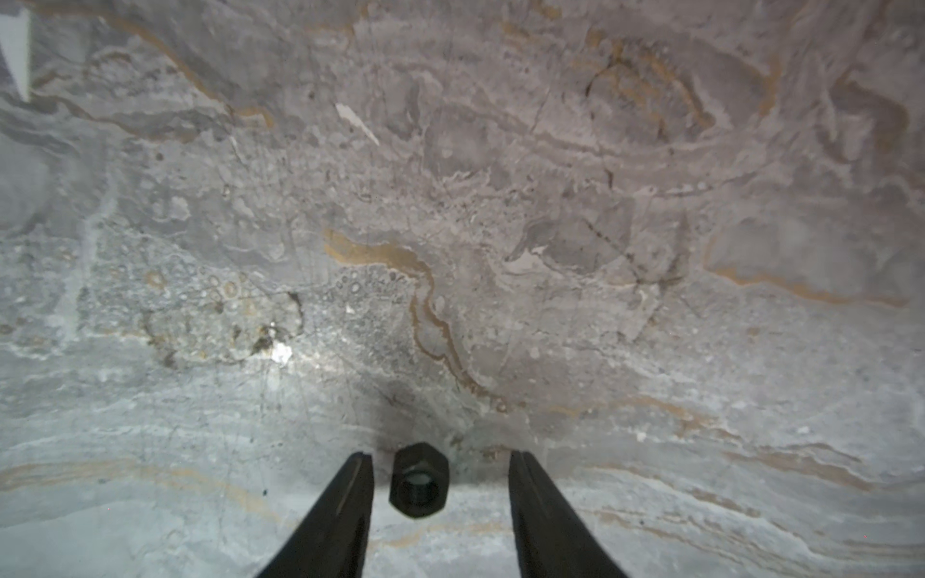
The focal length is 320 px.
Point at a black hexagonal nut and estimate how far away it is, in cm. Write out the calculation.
Pixel: (419, 492)
Edge pixels: (392, 477), (449, 483)
Span in pixels = √((449 − 392)² + (483 − 477)²) = 57 px
Physical span ≈ 1.7 cm
Distance = focal length × physical span / span in pixels = 320 × 1.7 / 57 = 9.5 cm
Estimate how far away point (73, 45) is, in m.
0.08
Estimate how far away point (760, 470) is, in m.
0.11
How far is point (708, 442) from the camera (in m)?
0.11
